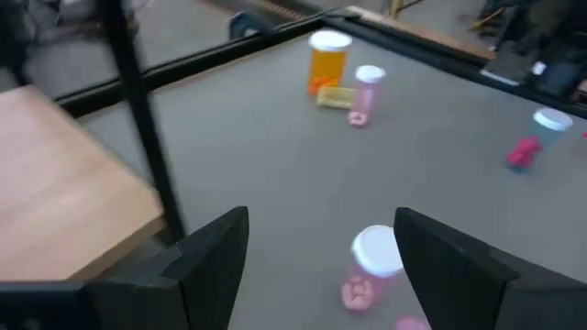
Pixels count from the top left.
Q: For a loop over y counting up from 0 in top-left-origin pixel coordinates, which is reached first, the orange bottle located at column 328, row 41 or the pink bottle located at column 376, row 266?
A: the orange bottle
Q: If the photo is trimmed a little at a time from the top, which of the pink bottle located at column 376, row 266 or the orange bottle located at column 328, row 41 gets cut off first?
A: the orange bottle
